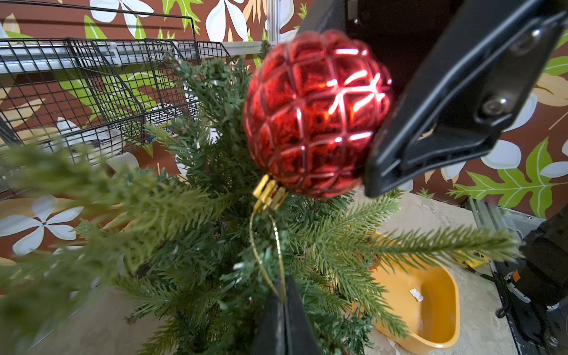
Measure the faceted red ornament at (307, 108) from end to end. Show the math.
Real size ≈ 4.1 cm
Edge pixels: (249, 86), (374, 134)
Size in the image = sqrt((374 - 249)^2 + (134 - 86)^2) = 134 px
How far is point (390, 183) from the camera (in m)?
0.063
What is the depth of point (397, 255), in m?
0.132
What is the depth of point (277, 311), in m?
0.071
